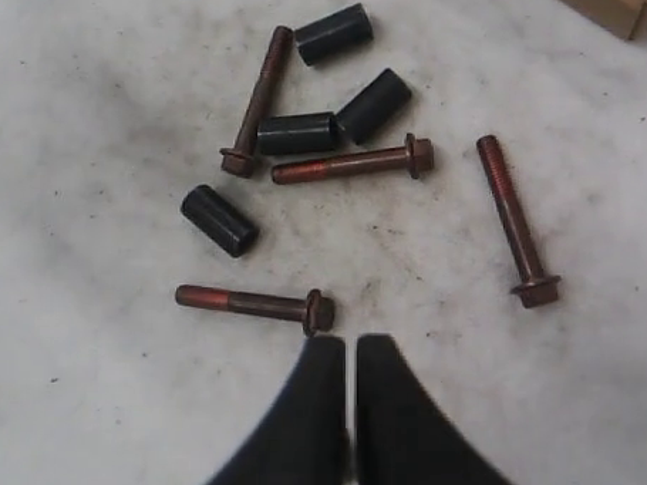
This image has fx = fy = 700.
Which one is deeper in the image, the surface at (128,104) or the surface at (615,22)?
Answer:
The surface at (128,104)
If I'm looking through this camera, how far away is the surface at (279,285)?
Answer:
About 12.7 inches
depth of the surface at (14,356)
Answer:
About 13.8 inches
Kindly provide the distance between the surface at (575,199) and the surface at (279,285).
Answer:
About 5.3 inches
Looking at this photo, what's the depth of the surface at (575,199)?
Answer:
About 11.6 inches
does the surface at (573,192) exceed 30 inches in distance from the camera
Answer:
No
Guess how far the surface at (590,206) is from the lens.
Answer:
About 11.5 inches
